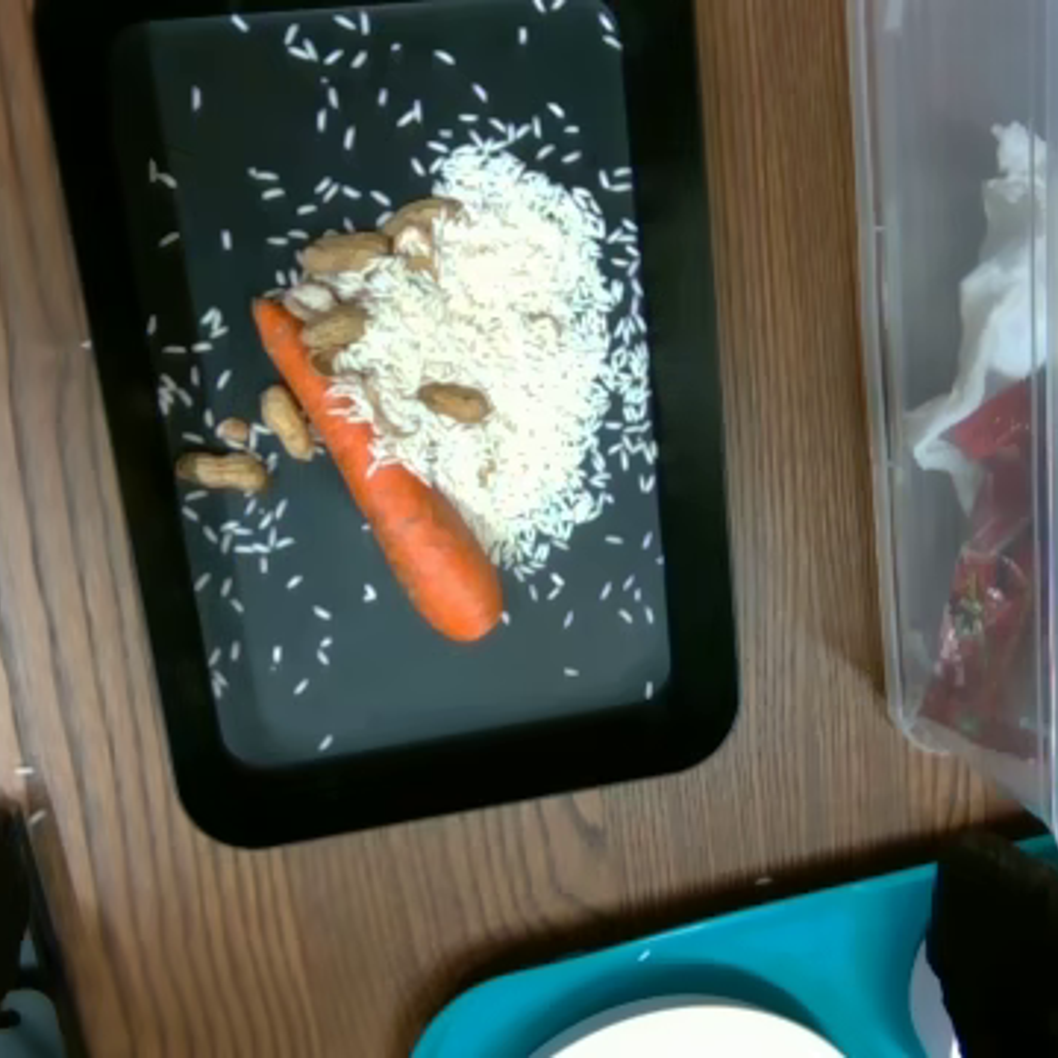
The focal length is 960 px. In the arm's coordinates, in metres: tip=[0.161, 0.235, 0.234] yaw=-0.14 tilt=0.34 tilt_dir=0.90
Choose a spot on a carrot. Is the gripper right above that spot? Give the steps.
Carrot: pixel (436, 556)
Spot straight below the gripper: (354, 517)
Offset right in the picture ≈ 0.025 m
Offset up in the picture ≈ -0.009 m
Picture right, in the arm's axes = (cos(yaw), sin(yaw)) = (cos(-0.14), sin(-0.14)) = (0.990, -0.140)
Picture up, in the arm's axes = (-sin(yaw), cos(yaw)) = (0.140, 0.990)
Move = offset right × picture right + offset up × picture up = 0.025 × (0.990, -0.140) + (-0.009) × (0.140, 0.990) = (0.023, -0.012) m
Goal = tip + move = (0.161, 0.235) + (0.023, -0.012) = (0.184, 0.223) m
Distance to move = √(0.023² + (-0.012)²) = 0.026 m
Lined up (within 0.02 m)? 0.026 ≥ 0.02, so no
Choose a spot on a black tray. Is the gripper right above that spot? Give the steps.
Black tray: pixel (415, 730)
Spot straight below the gripper: (354, 517)
Offset right in the picture ≈ 0.021 m
Offset up in the picture ≈ -0.078 m
Picture right, in the arm's axes = (cos(yaw), sin(yaw)) = (cos(-0.14), sin(-0.14)) = (0.990, -0.140)
Picture up, in the arm's axes = (-sin(yaw), cos(yaw)) = (0.140, 0.990)
Move = offset right × picture right + offset up × picture up = 0.021 × (0.990, -0.140) + (-0.078) × (0.140, 0.990) = (0.010, -0.080) m
Goal = tip + move = (0.161, 0.235) + (0.010, -0.080) = (0.171, 0.155) m
Distance to move = √(0.010² + (-0.080)²) = 0.081 m
Lined up (within 0.02 m)? 0.081 ≥ 0.02, so no
